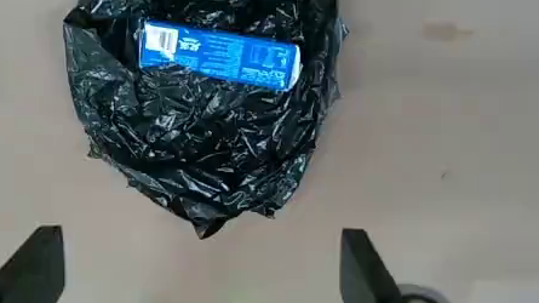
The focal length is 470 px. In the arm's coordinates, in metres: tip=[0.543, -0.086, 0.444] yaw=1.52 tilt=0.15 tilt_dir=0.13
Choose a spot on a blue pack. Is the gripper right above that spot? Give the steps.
Blue pack: pixel (267, 63)
Where the gripper would land: (218, 34)
Offset right in the picture: about 0.055 m
Offset up in the picture: about -0.034 m
Picture right, in the arm's axes = (cos(yaw), sin(yaw)) = (cos(1.52), sin(1.52)) = (0.051, 0.999)
Picture up, in the arm's axes = (-sin(yaw), cos(yaw)) = (-0.999, 0.051)
Move = offset right * picture right + offset up * picture up = 0.055 * (0.051, 0.999) + (-0.034) * (-0.999, 0.051) = (0.037, 0.053) m
Target = tip + move = (0.543, -0.086) + (0.037, 0.053) = (0.580, -0.033) m
Length of the move = sqrt(0.037^2 + 0.053^2) = 0.065 m
Lined up (within 0.02 m)? 0.065 >= 0.02, so no
